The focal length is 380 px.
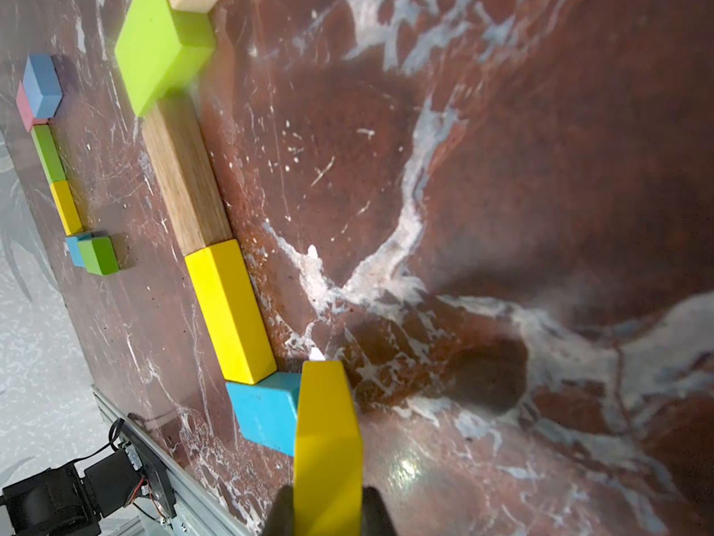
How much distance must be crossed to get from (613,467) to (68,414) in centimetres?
88.3

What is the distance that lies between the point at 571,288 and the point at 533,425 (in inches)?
1.39

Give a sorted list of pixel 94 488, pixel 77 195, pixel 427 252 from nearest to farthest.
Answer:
pixel 427 252 → pixel 77 195 → pixel 94 488

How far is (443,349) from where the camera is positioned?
0.11 m

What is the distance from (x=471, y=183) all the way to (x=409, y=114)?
2.3cm

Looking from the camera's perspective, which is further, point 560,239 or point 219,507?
point 219,507

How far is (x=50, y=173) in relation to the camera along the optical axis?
14.04 inches

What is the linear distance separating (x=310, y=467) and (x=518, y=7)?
95 mm

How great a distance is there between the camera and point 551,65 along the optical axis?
0.08m

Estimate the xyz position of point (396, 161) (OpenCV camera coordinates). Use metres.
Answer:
(0.010, -0.026, 0.103)

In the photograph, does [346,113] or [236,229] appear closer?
[346,113]

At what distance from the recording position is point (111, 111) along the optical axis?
0.759ft

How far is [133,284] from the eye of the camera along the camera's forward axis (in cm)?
30.2

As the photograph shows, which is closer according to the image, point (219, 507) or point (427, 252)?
point (427, 252)

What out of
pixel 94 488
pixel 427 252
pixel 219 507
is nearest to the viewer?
pixel 427 252

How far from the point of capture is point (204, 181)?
162mm

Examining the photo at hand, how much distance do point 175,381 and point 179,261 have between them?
0.407ft

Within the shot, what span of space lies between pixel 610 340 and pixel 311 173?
9.1 centimetres

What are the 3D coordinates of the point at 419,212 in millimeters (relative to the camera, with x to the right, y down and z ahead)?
(16, -13, 103)

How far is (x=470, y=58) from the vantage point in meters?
0.09

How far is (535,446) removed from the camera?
0.322 feet

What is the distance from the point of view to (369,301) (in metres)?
0.12

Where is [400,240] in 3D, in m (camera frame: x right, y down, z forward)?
(0.012, -0.007, 0.110)
